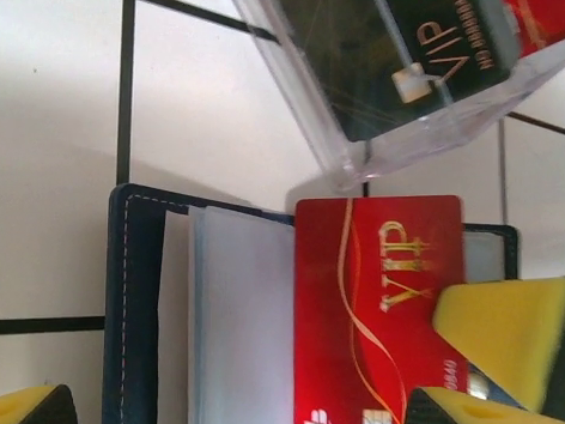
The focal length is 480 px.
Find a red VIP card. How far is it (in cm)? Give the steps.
Position in the image: (375, 258)
Edge pixels: (295, 329), (432, 329)
Span in pixels = 432 - 295 = 137 px
Real span ≈ 4.3 cm
Distance = focal length * real span / span in pixels = 480 * 4.3 / 137 = 15.1 cm
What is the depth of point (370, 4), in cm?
14.8
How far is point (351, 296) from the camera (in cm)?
15.4
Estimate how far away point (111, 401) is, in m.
0.131
